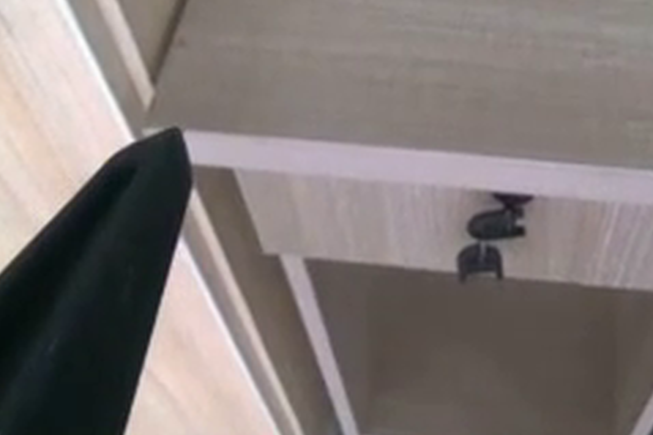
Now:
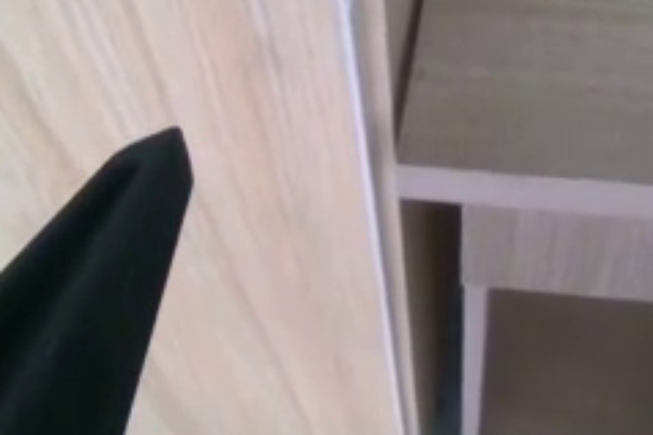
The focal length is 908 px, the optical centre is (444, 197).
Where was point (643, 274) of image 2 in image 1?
[427, 241]
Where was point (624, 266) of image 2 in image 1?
[403, 232]
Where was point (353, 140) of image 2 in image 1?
[103, 102]
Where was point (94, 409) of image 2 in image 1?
on the gripper
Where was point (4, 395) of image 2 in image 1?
on the gripper
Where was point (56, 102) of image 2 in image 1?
out of view
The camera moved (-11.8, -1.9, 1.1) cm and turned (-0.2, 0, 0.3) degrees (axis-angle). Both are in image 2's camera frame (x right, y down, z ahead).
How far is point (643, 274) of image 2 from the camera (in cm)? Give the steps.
Same point in image 1: (427, 241)
Lens distortion: small
Corrected for the turn = (427, 241) rotated by (0.2, 0, -0.3) degrees = (427, 238)
Shift in x = 427 − 643 = -216 px
Pixels from centre = 427 − 444 = -17 px
Depth = (focal length × move right − pixels from centre × move ahead) / shift = (908 × (-11.8) − (-17) × 1.1) / (-216) = (-10714.4 − (-18.7)) / (-216) = -10695.7 / (-216) = 49.5 cm
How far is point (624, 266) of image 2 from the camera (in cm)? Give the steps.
Same point in image 1: (403, 232)
Lens distortion: small
Corrected for the turn = (403, 232) rotated by (0.2, 0, -0.3) degrees = (403, 229)
Shift in x = 403 − 624 = -221 px
Pixels from centre = 403 − 444 = -41 px
Depth = (focal length × move right − pixels from centre × move ahead) / shift = (908 × (-11.8) − (-41) × 1.1) / (-221) = (-10714.4 − (-45.1)) / (-221) = -10669.3 / (-221) = 48.3 cm
